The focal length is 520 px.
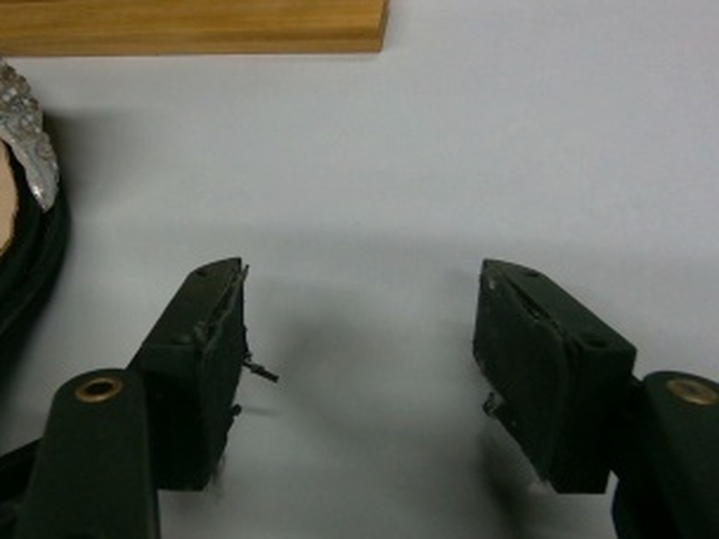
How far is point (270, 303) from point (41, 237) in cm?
6.5

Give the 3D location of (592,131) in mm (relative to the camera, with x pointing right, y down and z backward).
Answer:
(60, -36, -139)

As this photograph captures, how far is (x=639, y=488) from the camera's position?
0.215 feet

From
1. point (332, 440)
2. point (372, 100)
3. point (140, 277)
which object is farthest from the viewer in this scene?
point (372, 100)

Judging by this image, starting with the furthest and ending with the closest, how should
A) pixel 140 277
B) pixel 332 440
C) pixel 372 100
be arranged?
pixel 372 100 → pixel 140 277 → pixel 332 440

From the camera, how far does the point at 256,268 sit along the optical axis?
0.425 ft

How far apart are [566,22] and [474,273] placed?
91 millimetres

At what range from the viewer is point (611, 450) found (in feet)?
0.233

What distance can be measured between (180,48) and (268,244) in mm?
89

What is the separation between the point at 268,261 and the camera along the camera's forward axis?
0.427 feet

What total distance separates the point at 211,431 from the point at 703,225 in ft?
0.382

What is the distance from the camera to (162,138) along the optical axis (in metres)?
0.156

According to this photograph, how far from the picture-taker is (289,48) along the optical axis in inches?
6.51

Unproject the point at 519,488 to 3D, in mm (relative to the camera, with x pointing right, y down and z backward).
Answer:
(30, 42, -101)

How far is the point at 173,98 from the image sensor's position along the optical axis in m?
0.164

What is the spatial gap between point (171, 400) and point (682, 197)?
0.402 feet

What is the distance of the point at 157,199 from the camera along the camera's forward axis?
14.4 cm

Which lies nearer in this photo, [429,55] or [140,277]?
[140,277]

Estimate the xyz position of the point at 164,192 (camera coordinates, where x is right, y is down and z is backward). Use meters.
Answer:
(-0.057, -0.022, -0.145)

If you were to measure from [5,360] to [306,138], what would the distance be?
0.100 metres

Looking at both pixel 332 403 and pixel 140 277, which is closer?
pixel 332 403

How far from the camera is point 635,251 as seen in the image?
12.2cm

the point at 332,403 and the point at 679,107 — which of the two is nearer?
the point at 332,403
